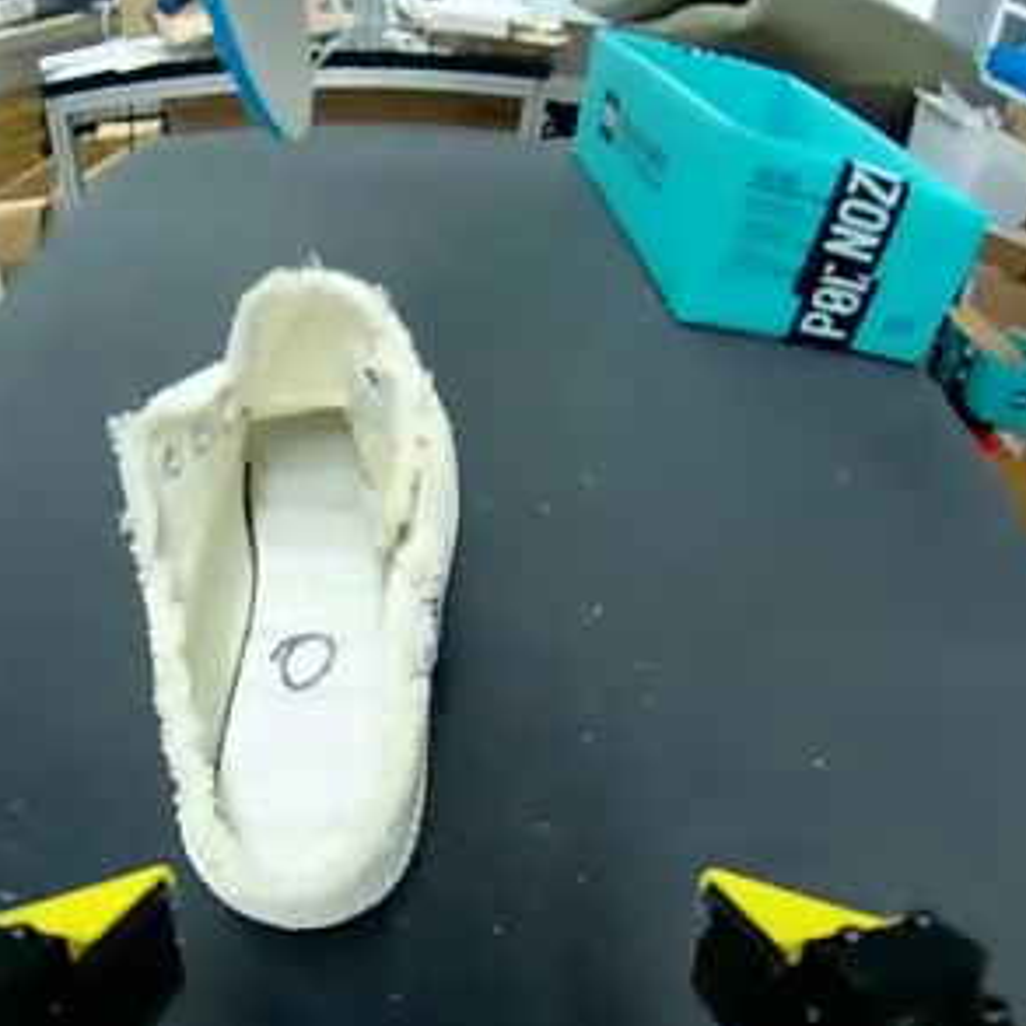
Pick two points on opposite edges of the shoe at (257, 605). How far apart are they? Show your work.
Physical span ≈ 8.8 cm
Opposite edges: (148, 626), (448, 571)
Apparent span = √((448 - 148)² + (626 - 571)²) = 305 px
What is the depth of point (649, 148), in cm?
45.5
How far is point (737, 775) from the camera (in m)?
0.259
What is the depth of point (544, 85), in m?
1.119
